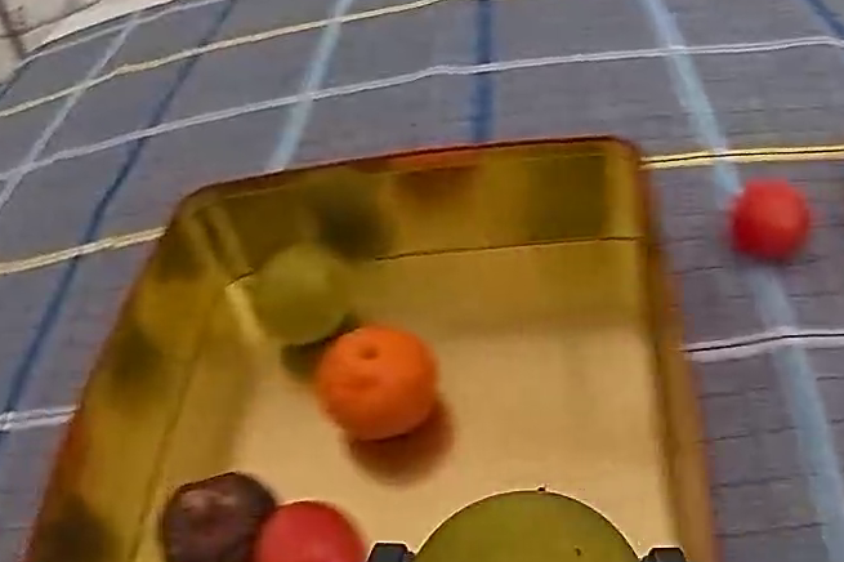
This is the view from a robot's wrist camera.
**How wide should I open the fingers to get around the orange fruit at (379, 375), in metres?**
0.039 m.

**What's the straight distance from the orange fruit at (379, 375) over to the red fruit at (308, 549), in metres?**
0.061 m.

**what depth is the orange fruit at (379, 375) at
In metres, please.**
0.239 m.

